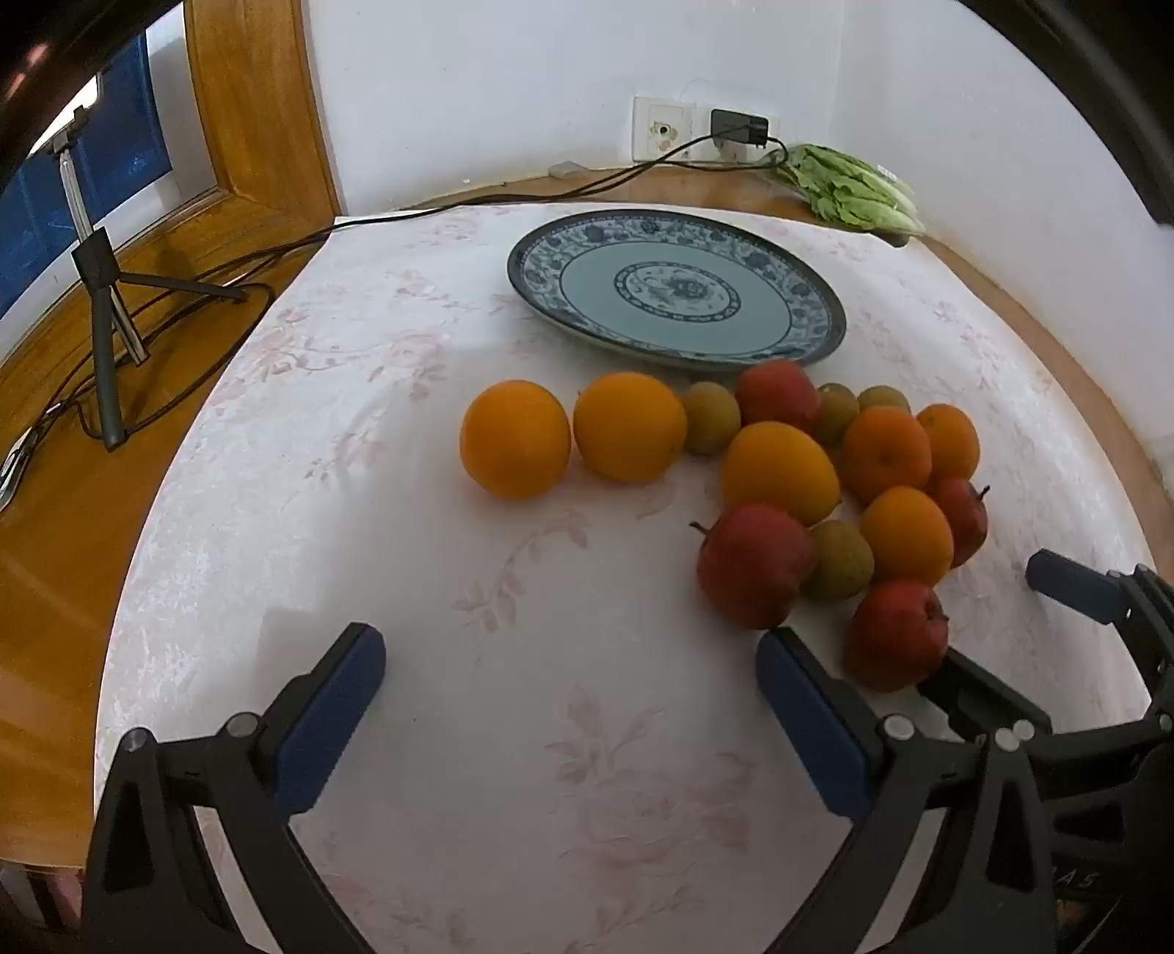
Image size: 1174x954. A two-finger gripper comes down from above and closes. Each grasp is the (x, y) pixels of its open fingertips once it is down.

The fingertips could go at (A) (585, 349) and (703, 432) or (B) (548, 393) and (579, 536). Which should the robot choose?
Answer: B

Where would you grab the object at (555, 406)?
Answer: [[458, 418], [576, 531]]

